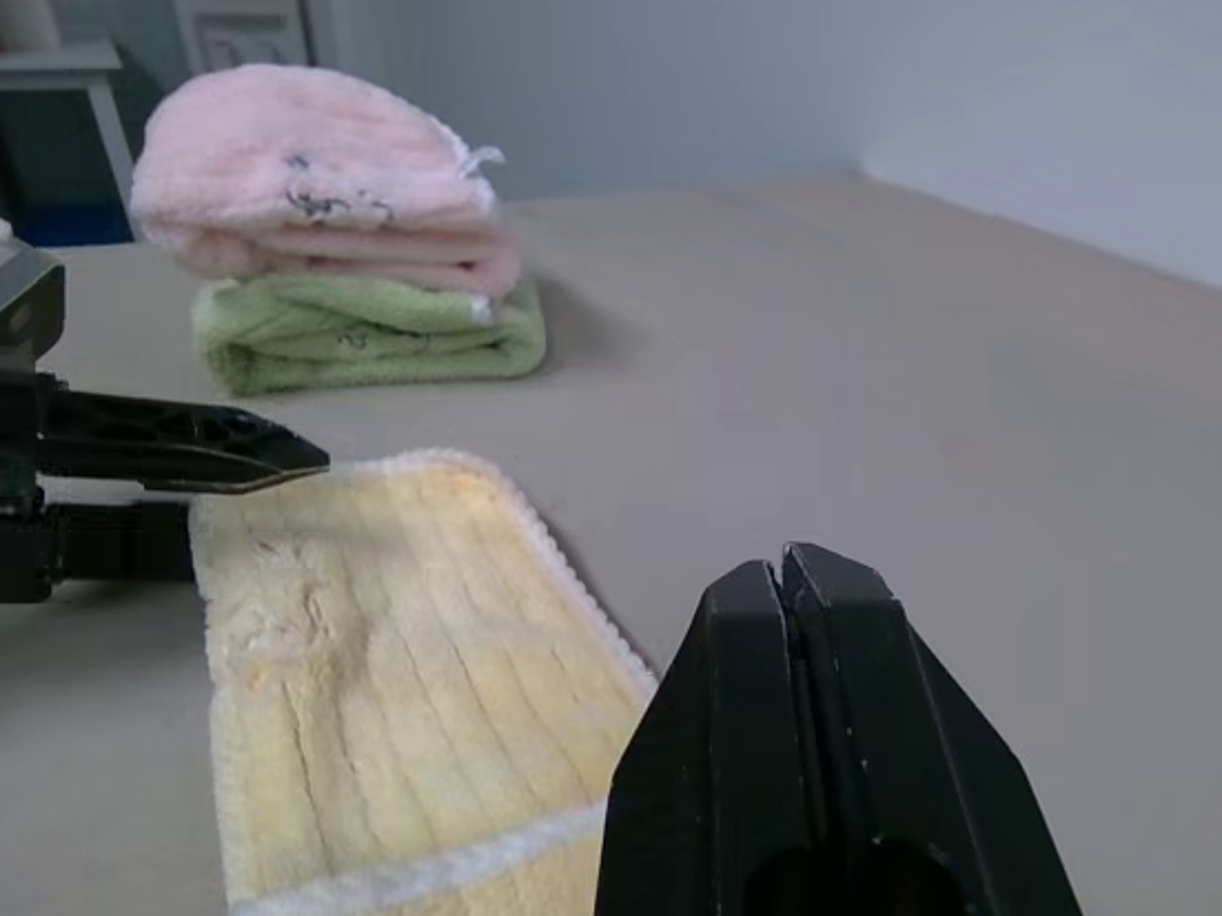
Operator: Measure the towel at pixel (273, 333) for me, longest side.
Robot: 6.4 in
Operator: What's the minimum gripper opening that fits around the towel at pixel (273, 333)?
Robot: 2.0 in
